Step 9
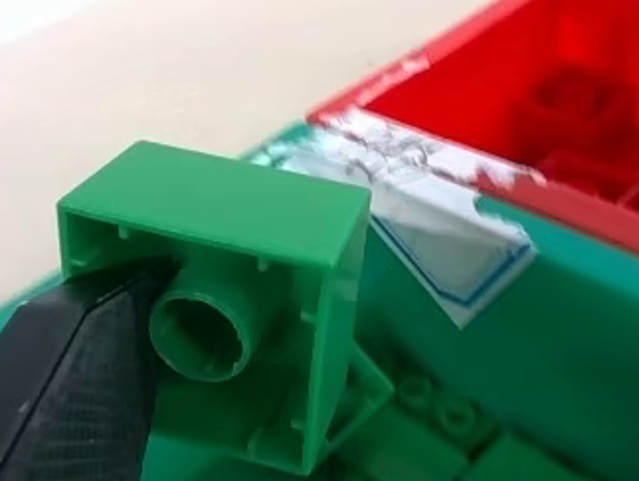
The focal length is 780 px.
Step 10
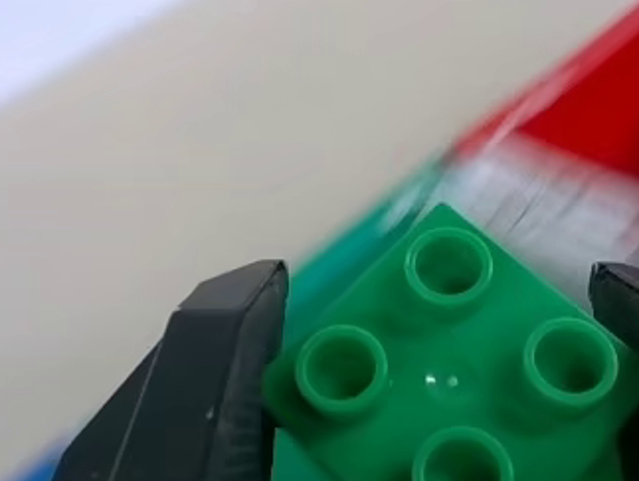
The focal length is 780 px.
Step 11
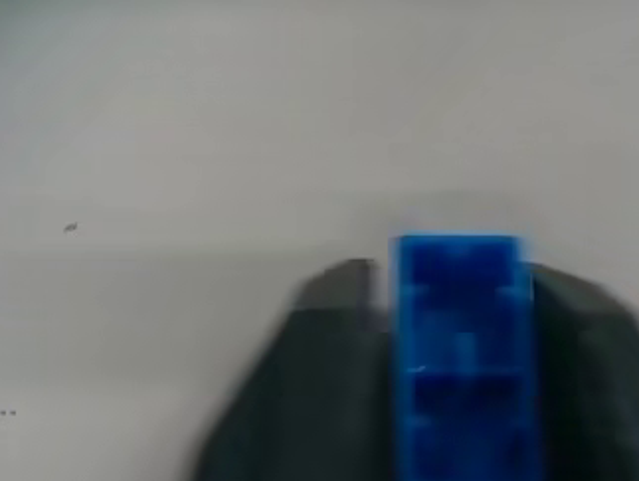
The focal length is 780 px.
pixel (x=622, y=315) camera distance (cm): 7.7
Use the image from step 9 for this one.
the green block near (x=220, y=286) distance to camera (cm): 9.4
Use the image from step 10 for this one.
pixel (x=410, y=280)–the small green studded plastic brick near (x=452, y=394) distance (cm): 1.3
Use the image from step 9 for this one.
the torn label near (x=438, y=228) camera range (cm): 17.3
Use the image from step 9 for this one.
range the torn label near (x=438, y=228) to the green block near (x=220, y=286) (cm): 8.8
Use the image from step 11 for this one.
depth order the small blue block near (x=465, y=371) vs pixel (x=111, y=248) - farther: pixel (x=111, y=248)
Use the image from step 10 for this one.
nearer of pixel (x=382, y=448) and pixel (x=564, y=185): pixel (x=382, y=448)
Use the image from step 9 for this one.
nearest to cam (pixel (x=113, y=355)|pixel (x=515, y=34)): pixel (x=113, y=355)
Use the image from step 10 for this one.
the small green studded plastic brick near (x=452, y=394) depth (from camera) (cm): 8.1
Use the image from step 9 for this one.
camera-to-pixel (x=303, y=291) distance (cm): 9.6
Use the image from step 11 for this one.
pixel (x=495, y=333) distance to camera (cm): 8.5
